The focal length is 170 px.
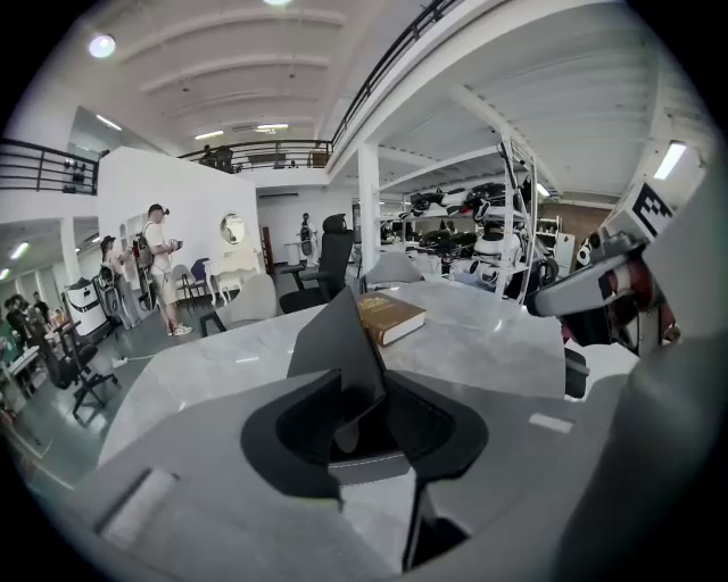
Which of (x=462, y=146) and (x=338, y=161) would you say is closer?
(x=462, y=146)

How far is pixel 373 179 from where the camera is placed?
244.0 centimetres

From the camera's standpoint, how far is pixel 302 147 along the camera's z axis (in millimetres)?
3933

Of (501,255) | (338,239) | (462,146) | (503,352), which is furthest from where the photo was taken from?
(462,146)

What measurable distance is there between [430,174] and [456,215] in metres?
0.679

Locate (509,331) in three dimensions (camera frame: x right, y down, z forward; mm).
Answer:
(409, 122, 389)

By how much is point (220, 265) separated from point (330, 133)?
20.569 ft

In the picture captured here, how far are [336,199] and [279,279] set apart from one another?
3255 mm

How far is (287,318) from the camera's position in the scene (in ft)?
1.752

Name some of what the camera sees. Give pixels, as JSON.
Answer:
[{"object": "lid", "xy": [332, 342]}]

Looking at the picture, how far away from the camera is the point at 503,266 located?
95.7cm

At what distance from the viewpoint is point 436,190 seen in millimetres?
2060

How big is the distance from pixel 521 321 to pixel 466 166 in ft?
4.693

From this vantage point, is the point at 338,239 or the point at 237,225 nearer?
the point at 338,239

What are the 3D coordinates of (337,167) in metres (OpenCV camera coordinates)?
(-0.590, -2.798, 3.506)

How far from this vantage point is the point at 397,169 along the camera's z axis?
3865mm

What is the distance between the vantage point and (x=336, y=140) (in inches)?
152.39

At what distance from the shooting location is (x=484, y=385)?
0.814 ft
